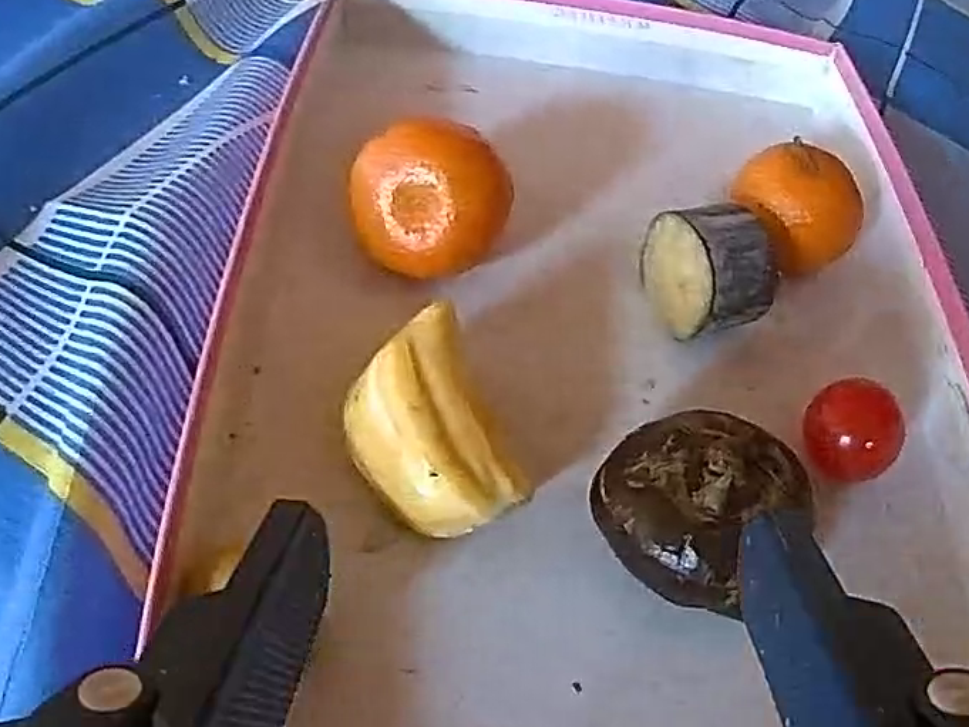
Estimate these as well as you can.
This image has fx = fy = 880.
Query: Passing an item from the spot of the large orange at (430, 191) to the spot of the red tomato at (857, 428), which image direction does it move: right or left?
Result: Right
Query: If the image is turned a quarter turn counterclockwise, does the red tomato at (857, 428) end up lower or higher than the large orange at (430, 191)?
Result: Higher
